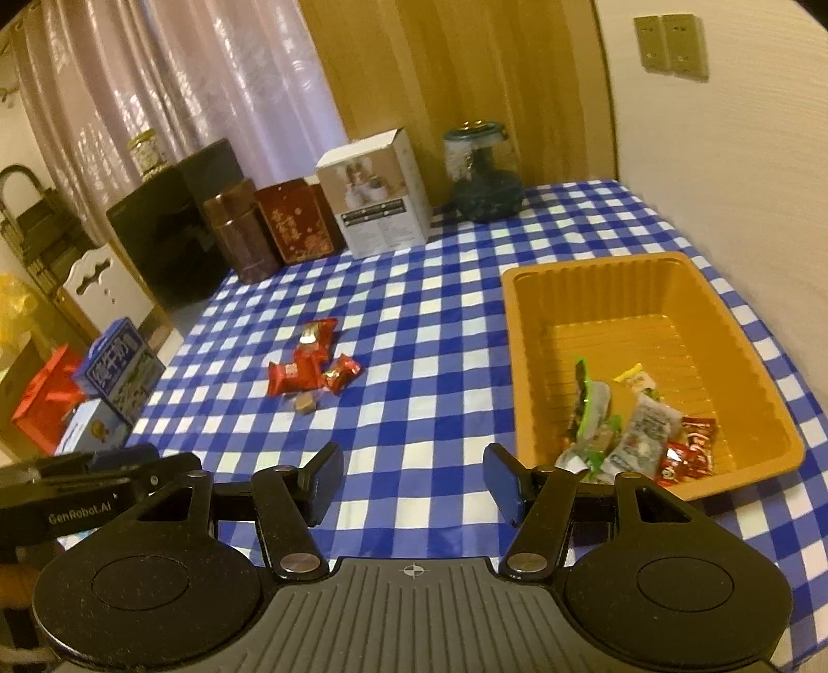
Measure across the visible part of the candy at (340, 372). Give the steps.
Actual size ≈ 4.4 cm
Edges: (326, 387), (353, 360)
Size in pixels = √((353 - 326)² + (387 - 360)²) = 38 px
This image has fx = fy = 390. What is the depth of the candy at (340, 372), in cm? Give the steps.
Distance from the camera = focal length · actual size / size in pixels = 390 · 4.4 / 38 = 45.2 cm
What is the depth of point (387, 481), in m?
0.33
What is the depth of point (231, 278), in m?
0.77
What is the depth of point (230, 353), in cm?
55.0
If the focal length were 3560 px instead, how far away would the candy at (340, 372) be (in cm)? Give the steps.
Distance from the camera = focal length · actual size / size in pixels = 3560 · 4.4 / 38 = 412.2 cm
